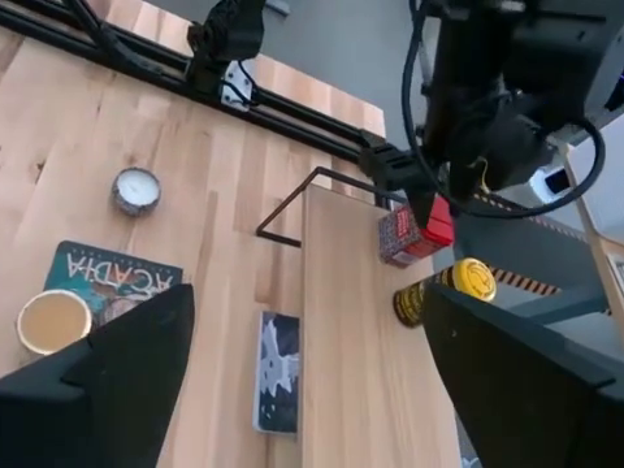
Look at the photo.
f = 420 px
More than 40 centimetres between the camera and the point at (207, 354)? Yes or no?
yes

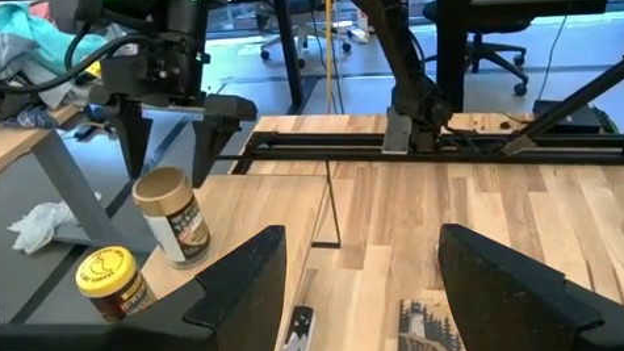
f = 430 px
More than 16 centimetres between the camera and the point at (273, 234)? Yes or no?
no

